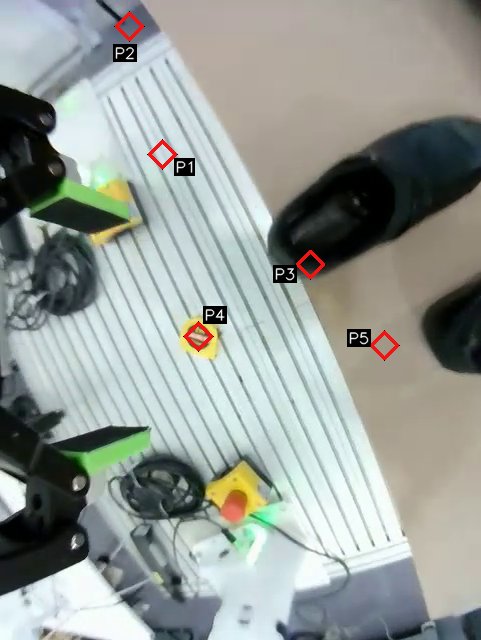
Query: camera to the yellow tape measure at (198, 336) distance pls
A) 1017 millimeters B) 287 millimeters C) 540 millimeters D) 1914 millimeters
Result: C) 540 millimeters
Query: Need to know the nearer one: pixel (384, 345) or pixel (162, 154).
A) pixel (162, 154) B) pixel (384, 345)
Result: B) pixel (384, 345)
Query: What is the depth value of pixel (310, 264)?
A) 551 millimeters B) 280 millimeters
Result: B) 280 millimeters
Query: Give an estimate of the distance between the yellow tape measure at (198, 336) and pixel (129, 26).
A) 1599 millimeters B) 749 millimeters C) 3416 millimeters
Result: A) 1599 millimeters
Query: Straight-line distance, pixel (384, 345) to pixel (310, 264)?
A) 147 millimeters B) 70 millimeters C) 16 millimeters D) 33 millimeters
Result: A) 147 millimeters
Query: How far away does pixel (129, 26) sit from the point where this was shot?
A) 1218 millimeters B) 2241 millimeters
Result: A) 1218 millimeters
